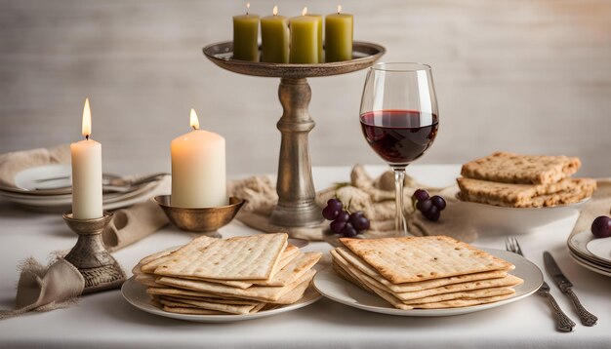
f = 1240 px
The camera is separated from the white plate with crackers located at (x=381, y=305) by 1.23 meters.
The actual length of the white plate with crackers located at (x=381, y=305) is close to 0.22 meters.
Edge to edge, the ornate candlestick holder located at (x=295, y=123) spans 0.21 meters.
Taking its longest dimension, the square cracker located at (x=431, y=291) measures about 0.19 meters.
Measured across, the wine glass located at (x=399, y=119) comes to 0.09 meters.
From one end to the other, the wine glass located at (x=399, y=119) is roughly 0.19 meters.
